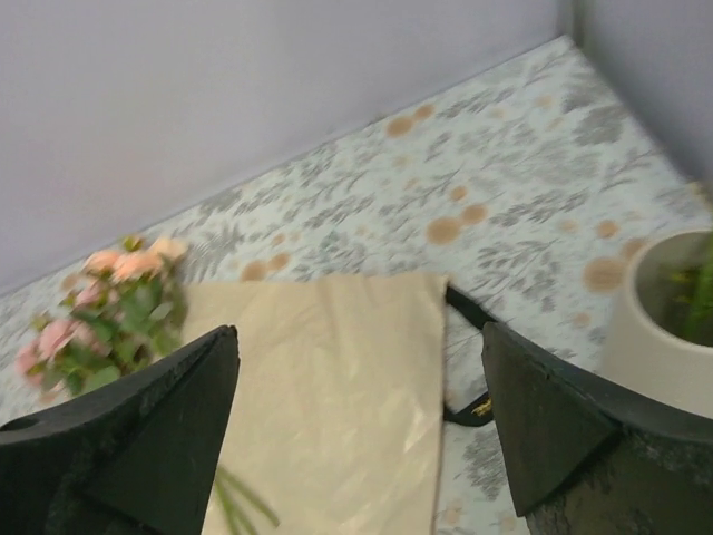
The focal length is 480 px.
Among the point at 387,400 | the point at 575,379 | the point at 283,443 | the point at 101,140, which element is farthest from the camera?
the point at 101,140

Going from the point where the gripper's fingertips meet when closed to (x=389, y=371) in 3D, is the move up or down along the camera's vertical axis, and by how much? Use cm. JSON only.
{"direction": "down", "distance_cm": 8.4}

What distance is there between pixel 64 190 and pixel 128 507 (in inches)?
31.39

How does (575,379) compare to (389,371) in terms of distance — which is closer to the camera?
(575,379)

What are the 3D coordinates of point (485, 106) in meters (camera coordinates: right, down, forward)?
(0.172, -0.215, 0.642)

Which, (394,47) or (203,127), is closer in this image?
(394,47)

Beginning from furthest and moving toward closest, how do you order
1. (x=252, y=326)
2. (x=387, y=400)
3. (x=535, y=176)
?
(x=252, y=326)
(x=535, y=176)
(x=387, y=400)

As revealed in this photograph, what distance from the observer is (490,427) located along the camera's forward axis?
1.442ft

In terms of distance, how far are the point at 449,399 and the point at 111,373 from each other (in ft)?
1.418

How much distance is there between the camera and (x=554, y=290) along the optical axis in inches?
18.85

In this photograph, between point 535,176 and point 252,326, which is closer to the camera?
point 535,176

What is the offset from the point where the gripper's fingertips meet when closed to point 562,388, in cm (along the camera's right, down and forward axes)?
(3.8, 0.3, -5.8)

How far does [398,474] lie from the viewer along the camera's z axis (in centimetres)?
44.2

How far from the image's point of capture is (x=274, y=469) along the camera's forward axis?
1.636ft

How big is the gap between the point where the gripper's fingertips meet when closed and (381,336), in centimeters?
35.8

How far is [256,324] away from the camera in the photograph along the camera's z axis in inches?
23.78

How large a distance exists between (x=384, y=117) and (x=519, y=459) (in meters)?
0.651

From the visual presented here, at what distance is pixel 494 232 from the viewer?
21.25 inches

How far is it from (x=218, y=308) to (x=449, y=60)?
1.532ft

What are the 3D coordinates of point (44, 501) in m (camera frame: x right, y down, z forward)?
(-0.040, 0.030, 0.061)

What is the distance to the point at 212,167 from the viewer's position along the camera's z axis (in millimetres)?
755

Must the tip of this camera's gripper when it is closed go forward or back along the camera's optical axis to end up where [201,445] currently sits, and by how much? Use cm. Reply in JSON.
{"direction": "back", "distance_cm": 3.3}

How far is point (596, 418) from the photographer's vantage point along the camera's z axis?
77 mm

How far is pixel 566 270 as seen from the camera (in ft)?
1.587

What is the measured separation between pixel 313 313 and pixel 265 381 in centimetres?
9.6

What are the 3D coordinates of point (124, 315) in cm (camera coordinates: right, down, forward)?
(-31.5, 6.6, 65.3)

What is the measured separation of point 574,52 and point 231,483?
67.0cm
